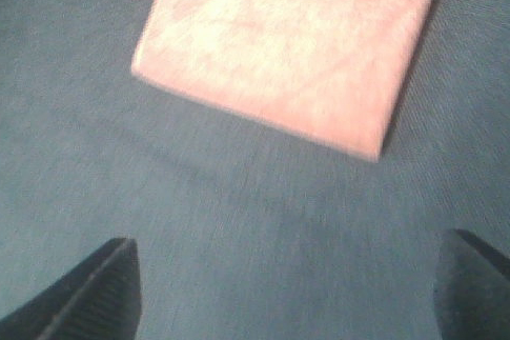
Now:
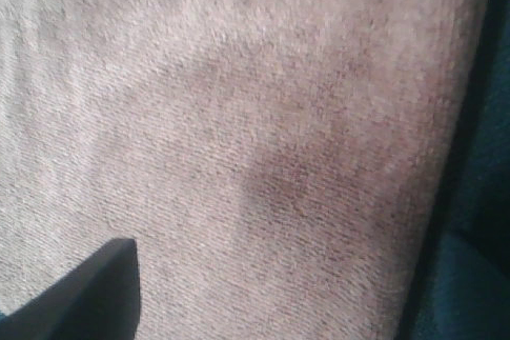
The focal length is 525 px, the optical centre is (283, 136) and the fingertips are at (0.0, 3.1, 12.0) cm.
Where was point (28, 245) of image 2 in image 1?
[195, 42]
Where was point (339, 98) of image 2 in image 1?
out of view
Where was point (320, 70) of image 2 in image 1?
out of view
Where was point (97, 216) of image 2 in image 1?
[247, 20]
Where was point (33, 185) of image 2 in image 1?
[205, 7]
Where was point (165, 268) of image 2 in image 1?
[288, 43]
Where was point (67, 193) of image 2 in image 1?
[229, 9]
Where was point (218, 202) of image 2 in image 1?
[324, 5]
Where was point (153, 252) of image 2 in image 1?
[281, 35]
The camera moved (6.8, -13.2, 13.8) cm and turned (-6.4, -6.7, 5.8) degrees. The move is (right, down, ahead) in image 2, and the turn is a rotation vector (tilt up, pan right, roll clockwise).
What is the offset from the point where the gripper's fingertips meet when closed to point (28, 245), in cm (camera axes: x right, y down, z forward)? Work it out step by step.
In image 1: (195, 42)
Lens distortion: small
Corrected for the turn = (195, 42) rotated by (6.4, 6.7, -5.8) degrees = (244, -12)
Parallax in y = -12 - 245 = -257 px
Pixels from centre = -12 - 136 = -148 px
Depth = (focal length * move down - pixels from centre * move ahead) / parallax = (525 * (-13.2) - (-148) * 13.8) / (-257) = (-6930 - (-2042.4)) / (-257) = -4887.6 / (-257) = 19.0 cm
Right of the camera = (x - centre x) * depth / focal length = (28 - 283) * 19.0 / 525 = -9.2 cm
Down from the camera = (y - centre y) * depth / focal length = (245 - 136) * 19.0 / 525 = 3.9 cm
From the fingertips = (right, down, depth) - fingertips = (-9.2, 3.9, 19.0) - (0.0, 3.1, 12.0) = (-9.2, 0.8, 7.0) cm
Between the fingers? no
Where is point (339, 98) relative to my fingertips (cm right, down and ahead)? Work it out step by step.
In image 1: out of view, so can't triangulate
Estimated depth ≈ 13.1 cm
Right of the camera = (x - centre x) * depth / focal length = (339 - 283) * 13.1 / 525 = 1.4 cm
Down from the camera = (y - centre y) * depth / focal length = (98 - 136) * 13.1 / 525 = -0.9 cm
From the fingertips = (right, down, depth) - fingertips = (1.4, -0.9, 13.1) - (0.0, 3.1, 12.0) = (1.4, -4.0, 1.1) cm
Between the fingers? no
